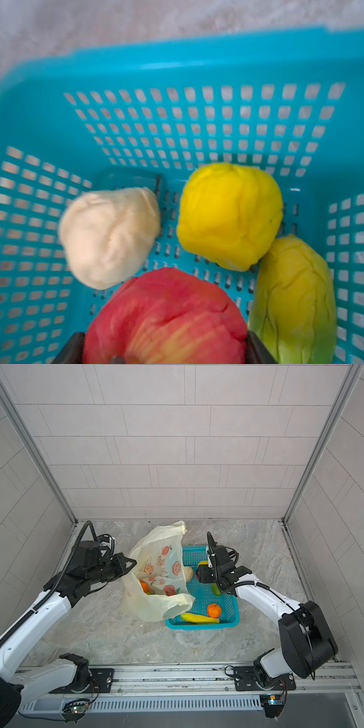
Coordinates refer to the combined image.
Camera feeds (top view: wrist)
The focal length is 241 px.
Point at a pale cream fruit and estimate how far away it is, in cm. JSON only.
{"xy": [108, 233], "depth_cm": 16.9}
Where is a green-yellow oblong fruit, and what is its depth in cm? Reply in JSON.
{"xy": [297, 304], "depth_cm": 13.9}
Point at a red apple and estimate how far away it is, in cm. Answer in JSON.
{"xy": [166, 331], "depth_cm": 6.8}
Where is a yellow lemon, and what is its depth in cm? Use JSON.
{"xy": [229, 215], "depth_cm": 14.6}
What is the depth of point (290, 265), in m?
0.15
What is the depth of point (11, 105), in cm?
16.2
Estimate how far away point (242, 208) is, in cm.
14.5
